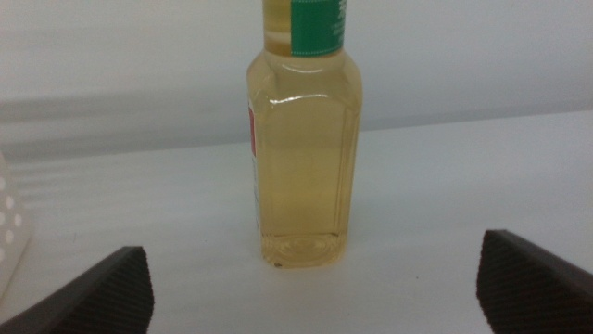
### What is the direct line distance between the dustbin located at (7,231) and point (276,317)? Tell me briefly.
Straight line: 18.3 cm.

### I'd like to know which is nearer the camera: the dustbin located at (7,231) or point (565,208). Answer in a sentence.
The nearer one is the dustbin located at (7,231).

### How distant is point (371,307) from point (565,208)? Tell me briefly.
approx 19.1 cm

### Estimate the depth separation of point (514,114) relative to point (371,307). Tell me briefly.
Estimated 24.9 cm.

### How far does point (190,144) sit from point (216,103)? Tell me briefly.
Best guess: 5.6 cm.

